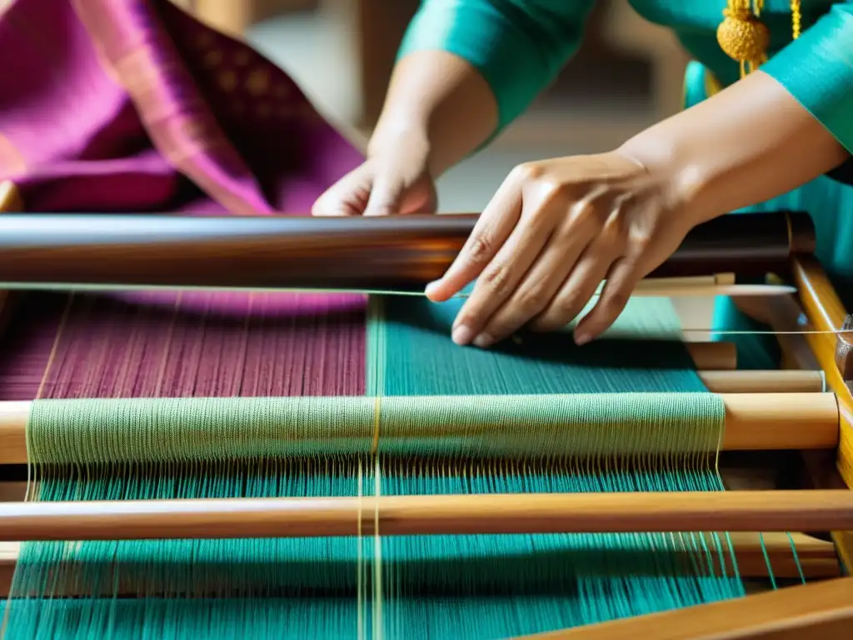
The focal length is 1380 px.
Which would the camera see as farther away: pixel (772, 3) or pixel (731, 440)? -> pixel (772, 3)
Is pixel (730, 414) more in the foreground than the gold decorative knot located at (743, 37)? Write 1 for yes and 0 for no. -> 1
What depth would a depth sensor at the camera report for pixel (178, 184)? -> 108.5 cm
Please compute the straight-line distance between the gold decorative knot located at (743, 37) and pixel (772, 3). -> 3.6 cm
